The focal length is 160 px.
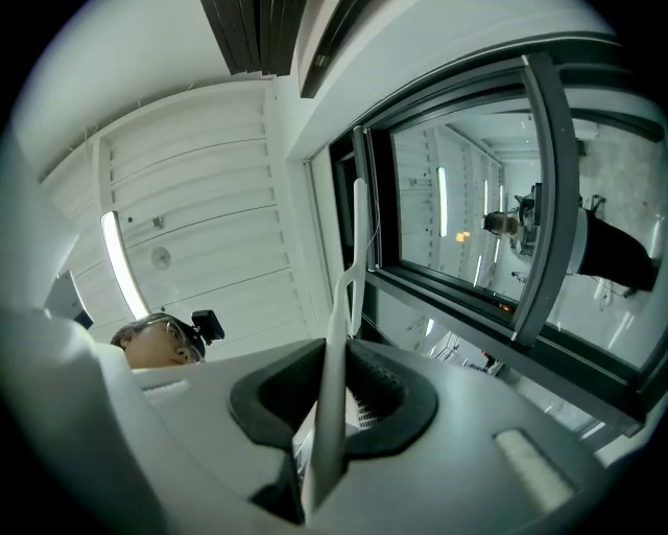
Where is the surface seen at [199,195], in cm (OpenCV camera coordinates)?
(-131.6, -65.5, 118.8)

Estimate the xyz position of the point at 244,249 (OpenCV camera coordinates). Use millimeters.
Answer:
(-953, -149, 1529)

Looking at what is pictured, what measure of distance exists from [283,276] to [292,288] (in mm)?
204

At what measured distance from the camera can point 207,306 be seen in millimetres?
1475

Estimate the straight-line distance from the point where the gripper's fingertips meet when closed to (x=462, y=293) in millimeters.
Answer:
748

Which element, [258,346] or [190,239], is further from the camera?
[258,346]

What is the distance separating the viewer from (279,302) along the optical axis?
1.855 metres

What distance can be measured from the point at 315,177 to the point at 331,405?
1430mm

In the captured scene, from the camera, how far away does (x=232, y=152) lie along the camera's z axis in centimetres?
120.1

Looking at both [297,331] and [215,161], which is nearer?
[215,161]

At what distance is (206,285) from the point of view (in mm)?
1424

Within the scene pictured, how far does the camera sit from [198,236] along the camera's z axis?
1281 millimetres

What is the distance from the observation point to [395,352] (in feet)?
0.274

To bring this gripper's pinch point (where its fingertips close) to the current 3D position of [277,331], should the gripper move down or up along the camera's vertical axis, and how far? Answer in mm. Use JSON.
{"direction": "down", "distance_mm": 862}

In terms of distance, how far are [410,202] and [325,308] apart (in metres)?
1.982

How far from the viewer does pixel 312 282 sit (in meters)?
1.690

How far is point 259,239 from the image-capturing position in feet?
5.145

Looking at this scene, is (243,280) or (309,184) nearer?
(309,184)

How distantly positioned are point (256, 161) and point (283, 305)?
165.8 cm

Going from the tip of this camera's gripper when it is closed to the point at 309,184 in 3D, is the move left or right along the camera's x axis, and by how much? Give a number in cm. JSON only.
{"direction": "left", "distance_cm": 22.7}

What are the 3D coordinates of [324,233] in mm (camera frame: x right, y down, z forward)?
(-108, -282, 1475)

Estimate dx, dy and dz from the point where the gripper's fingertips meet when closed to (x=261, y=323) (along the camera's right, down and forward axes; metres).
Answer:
(-0.927, 0.705, 1.717)

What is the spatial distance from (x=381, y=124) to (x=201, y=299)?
218.4 centimetres

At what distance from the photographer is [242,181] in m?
1.339

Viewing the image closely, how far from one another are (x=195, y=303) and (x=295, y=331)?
4.313 feet
